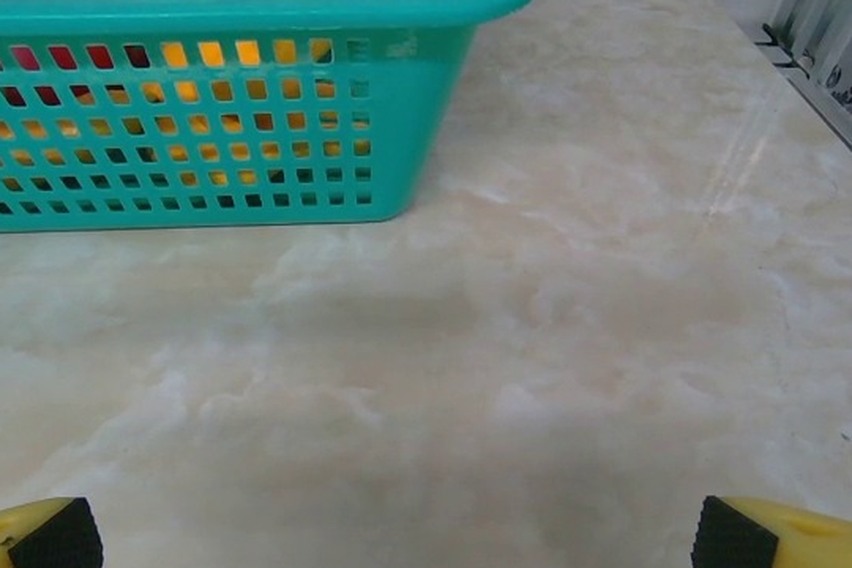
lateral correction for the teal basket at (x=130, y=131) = left
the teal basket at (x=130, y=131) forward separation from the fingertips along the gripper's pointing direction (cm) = 14.0
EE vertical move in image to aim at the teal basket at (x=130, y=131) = up
